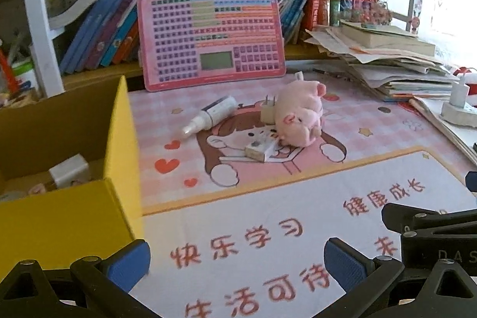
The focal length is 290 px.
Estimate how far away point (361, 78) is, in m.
0.61
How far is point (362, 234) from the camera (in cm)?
28.9
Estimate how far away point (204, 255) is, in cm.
27.4
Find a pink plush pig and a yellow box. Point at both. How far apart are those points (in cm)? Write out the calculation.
Pink plush pig: at (298, 104), depth: about 40.0 cm
Yellow box: at (7, 152), depth: about 33.1 cm
Offset in the image plane: about 43.5 cm
Depth offset = 40.0 - 33.1 = 6.9 cm
Straight-line distance = sqrt(offset in the image plane^2 + depth offset^2) = sqrt(43.5^2 + 6.9^2) = 44.0 cm
